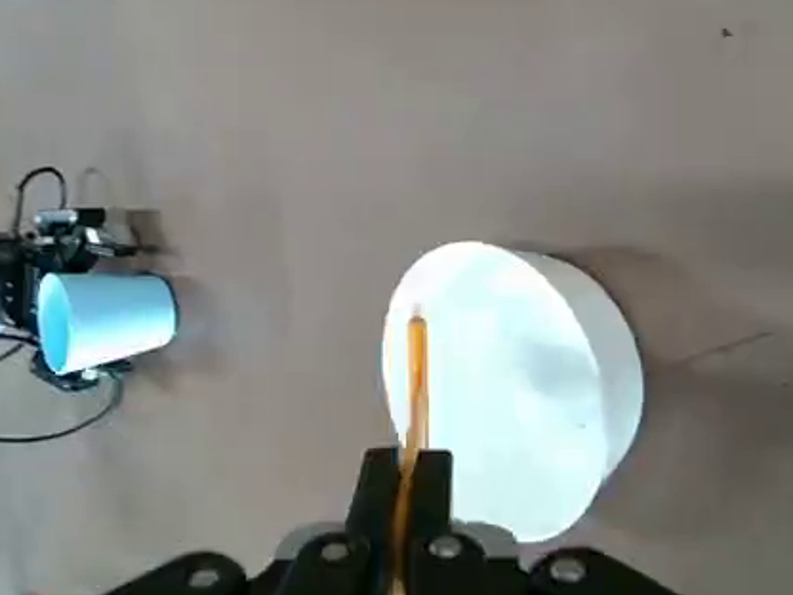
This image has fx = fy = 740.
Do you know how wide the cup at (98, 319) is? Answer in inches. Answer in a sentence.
The real-world width of the cup at (98, 319) is close to 2.5 inches.
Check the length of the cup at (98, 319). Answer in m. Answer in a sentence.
The estimate for the length of the cup at (98, 319) is 0.101 meters.
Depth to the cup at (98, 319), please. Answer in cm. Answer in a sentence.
The range from the camera to the cup at (98, 319) is 53.3 centimeters.
